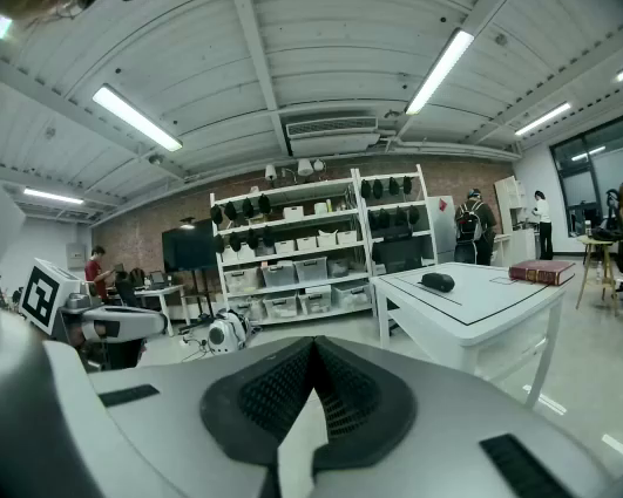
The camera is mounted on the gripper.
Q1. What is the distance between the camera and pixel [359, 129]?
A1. The camera is 218.6 centimetres from pixel [359, 129].

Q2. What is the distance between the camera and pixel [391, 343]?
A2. The camera is 151.9 centimetres from pixel [391, 343].

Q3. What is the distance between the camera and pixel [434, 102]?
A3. The camera is 184.3 centimetres from pixel [434, 102].

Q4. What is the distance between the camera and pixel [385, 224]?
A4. The camera is 216.8 centimetres from pixel [385, 224].

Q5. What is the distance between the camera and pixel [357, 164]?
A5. The camera is 290.3 centimetres from pixel [357, 164].

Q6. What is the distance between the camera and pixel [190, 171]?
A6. The camera is 294.4 centimetres from pixel [190, 171].

